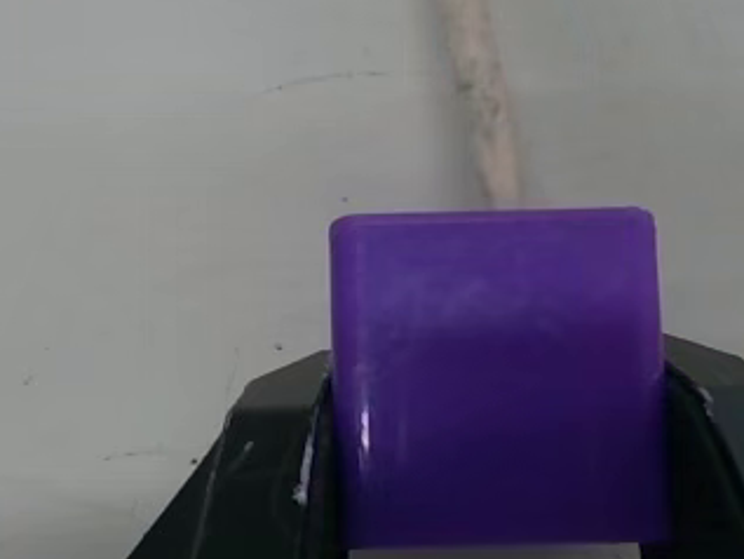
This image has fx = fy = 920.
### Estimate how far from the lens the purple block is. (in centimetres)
8.0 centimeters from the camera.

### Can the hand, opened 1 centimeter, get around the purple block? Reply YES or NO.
NO

